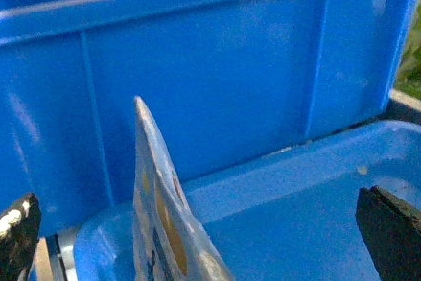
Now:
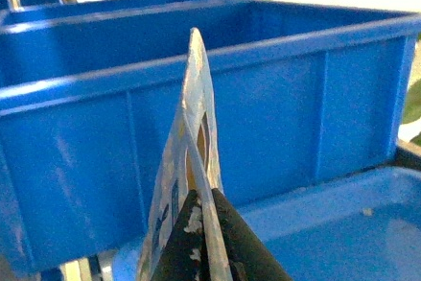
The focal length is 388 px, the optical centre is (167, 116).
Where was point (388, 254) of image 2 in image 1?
hidden
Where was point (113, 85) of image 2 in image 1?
[63, 21]
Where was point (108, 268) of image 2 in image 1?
[69, 247]
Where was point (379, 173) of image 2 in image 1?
[374, 128]
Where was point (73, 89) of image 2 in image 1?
[12, 27]
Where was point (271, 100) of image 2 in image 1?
[261, 43]
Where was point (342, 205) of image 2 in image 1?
[335, 164]
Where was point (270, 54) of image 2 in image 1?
out of view
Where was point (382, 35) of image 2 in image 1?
out of view
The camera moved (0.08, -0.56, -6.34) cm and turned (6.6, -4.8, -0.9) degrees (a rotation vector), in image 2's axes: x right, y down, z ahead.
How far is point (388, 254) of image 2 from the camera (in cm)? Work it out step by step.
In image 1: hidden, so can't triangulate
Depth by eye ≈ 34.5 cm
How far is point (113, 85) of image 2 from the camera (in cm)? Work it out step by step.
In image 1: (63, 21)
Lens distortion: small
Corrected for the turn = (63, 21) rotated by (-6.6, 4.8, 0.9) degrees = (100, 67)
Parallax in y = 67 − 85 = -18 px
Pixels from centre = 67 − 116 = -49 px
Depth = (focal length × move down − pixels from centre × move ahead) ÷ parallax = (388 × (-0.56) − (-49) × (-6.34)) ÷ (-18) = (-217.28 − 310.66) ÷ (-18) = -527.94 ÷ (-18) = 29.3 cm
